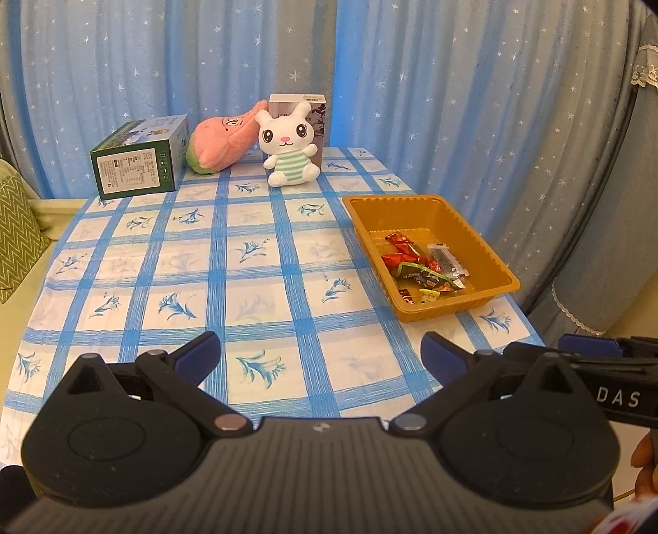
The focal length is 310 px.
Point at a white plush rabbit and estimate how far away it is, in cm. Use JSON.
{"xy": [286, 138], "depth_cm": 62.8}
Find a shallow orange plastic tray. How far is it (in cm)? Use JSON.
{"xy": [423, 217], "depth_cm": 59.4}
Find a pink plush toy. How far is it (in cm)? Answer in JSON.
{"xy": [220, 139], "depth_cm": 66.6}
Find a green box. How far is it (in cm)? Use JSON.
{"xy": [142, 158], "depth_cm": 57.7}
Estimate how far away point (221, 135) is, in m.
0.673
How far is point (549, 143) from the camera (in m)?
0.899
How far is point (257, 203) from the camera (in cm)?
62.6
